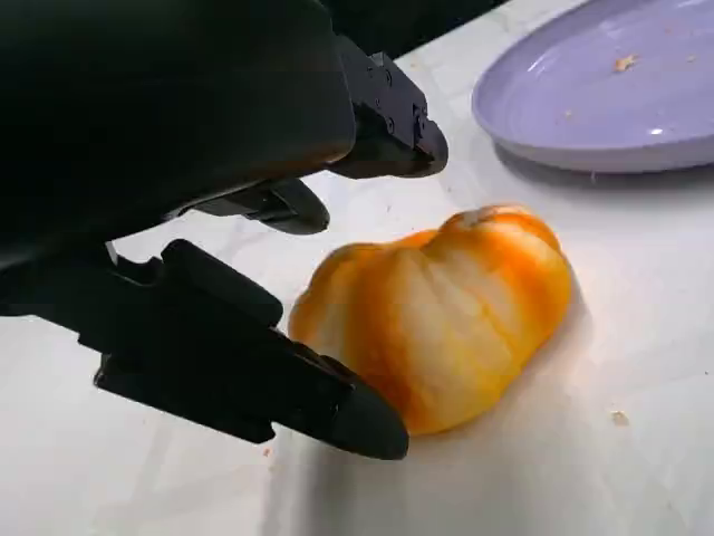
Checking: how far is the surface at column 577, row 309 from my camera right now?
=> 0.157 metres
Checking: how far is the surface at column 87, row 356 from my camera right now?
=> 0.305 metres
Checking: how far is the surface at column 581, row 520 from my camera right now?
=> 0.112 metres
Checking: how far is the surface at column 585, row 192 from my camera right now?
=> 0.197 metres
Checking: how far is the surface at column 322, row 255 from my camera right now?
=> 0.261 metres
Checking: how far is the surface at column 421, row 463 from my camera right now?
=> 0.142 metres
